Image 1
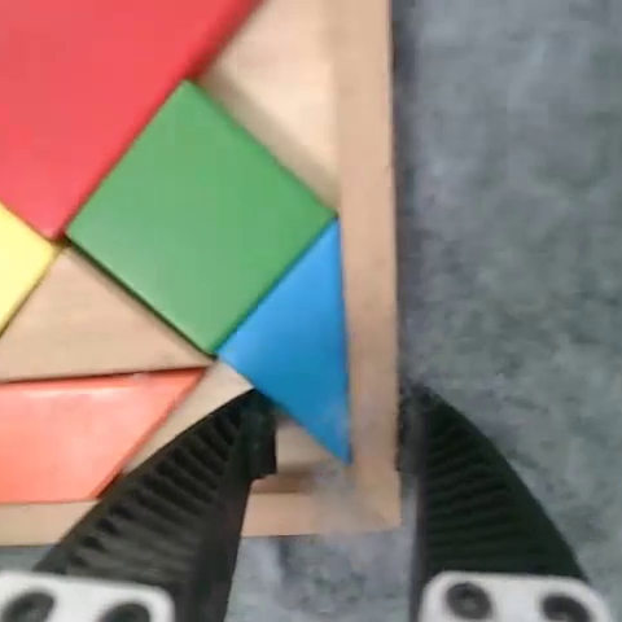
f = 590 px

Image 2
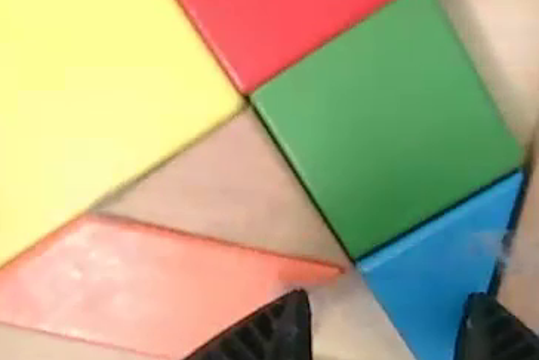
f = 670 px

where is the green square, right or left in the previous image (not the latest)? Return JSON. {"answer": "left"}
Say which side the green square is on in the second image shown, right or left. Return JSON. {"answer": "right"}
